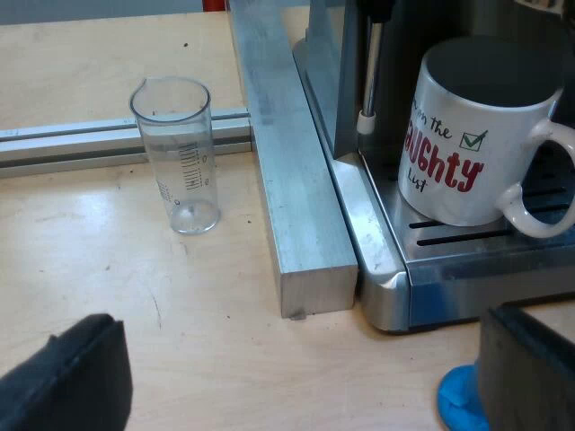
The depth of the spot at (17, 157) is 18.3 in.
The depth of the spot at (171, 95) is 15.2 in.
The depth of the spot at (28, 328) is 14.8 in.
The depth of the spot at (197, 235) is 17.0 in.
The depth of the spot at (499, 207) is 13.7 in.
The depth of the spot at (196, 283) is 15.7 in.
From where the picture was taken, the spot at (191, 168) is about 14.9 in away.
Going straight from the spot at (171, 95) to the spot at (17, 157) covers 6.7 in.
